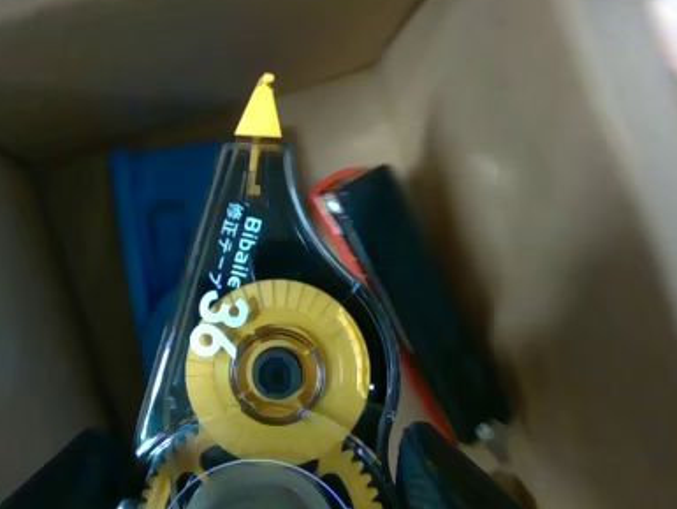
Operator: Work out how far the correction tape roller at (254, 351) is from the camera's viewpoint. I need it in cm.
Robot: Approximately 8.3 cm.
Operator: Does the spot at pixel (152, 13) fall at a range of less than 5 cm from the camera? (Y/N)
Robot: N.
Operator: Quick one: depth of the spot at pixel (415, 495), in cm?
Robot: Approximately 8.6 cm.
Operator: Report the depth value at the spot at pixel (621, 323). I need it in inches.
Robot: Approximately 5.6 in.
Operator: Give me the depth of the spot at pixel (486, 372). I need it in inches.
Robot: Approximately 7.6 in.
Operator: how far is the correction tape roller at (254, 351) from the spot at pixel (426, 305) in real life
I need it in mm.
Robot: Approximately 111 mm.
